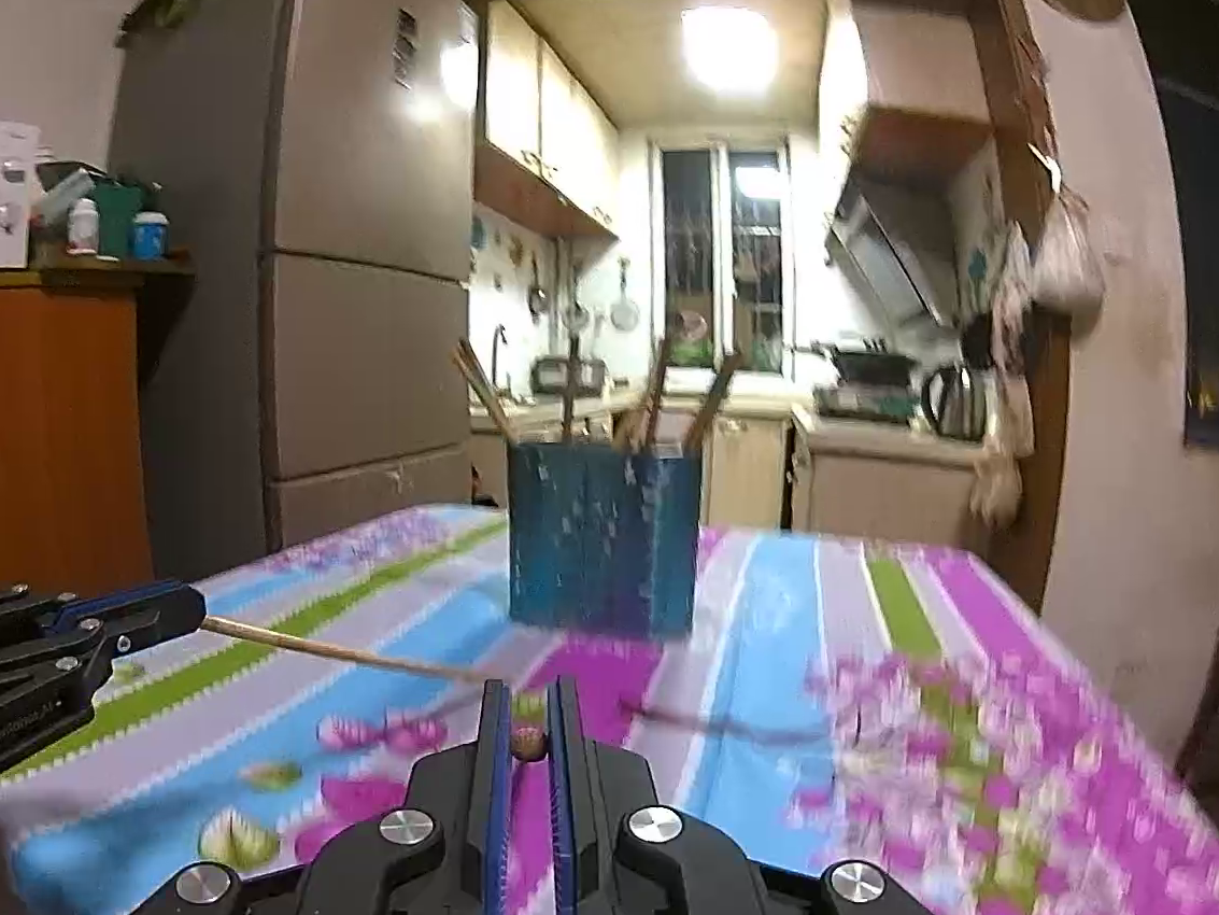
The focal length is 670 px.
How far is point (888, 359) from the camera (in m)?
1.910
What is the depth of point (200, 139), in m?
0.919
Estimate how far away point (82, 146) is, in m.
1.002
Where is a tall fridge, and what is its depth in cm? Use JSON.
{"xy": [302, 115], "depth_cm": 84.8}
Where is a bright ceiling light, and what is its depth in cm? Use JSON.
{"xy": [727, 47], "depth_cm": 212.2}
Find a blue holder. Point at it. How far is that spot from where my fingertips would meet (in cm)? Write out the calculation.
Where the fingertips would meet: pixel (529, 704), depth ~ 12.9 cm
Blue holder: pixel (601, 523), depth ~ 46.5 cm
Forward = object depth - fingertip depth = 46.5 - 12.9 = 33.6 cm
Right of the fingertips ~ 5.3 cm
Down from the fingertips ~ -3.5 cm
Distance = sqrt(forward**2 + right**2 + down**2) = sqrt(33.6**2 + 5.3**2 + (-3.5)**2) = 34.2 cm
